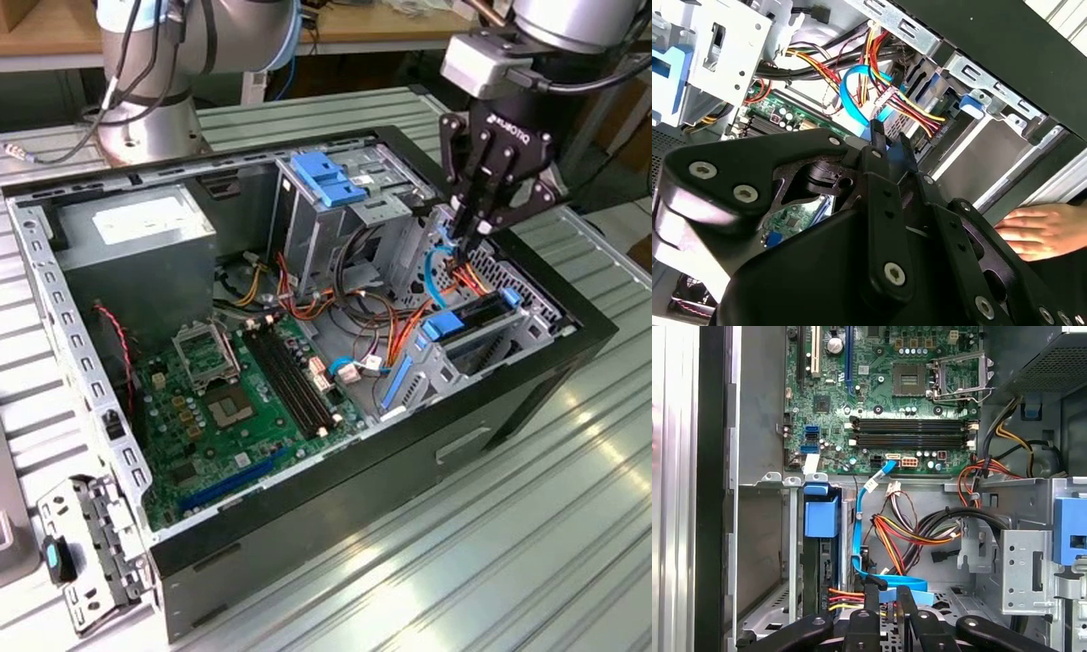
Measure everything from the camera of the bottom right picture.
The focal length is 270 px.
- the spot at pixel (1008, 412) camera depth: 0.31m
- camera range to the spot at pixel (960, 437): 0.33m
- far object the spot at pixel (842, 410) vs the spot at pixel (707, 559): The spot at pixel (842, 410)
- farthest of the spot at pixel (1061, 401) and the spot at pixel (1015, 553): The spot at pixel (1061, 401)
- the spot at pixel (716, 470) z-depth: 0.19m
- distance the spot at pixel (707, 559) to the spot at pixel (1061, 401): 0.42m
